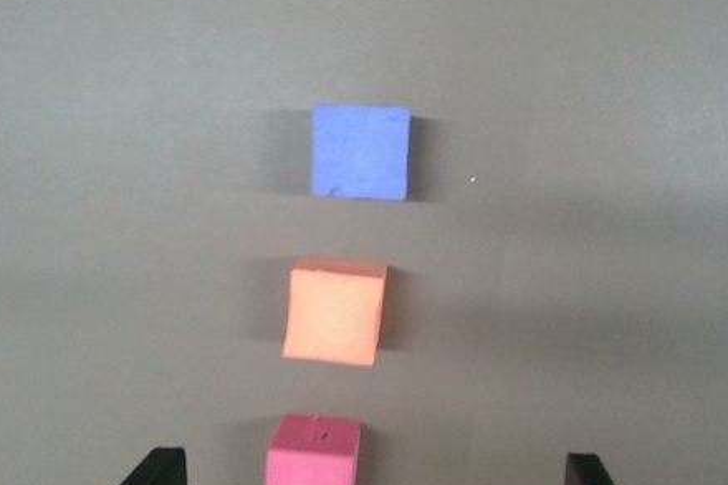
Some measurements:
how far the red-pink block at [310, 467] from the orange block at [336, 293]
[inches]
4.9 inches.
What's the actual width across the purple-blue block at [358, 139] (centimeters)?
6.0 centimeters.
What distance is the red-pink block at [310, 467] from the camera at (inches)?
17.5 inches.
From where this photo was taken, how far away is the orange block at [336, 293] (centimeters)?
42.8 centimeters.
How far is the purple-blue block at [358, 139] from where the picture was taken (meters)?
0.411 meters.
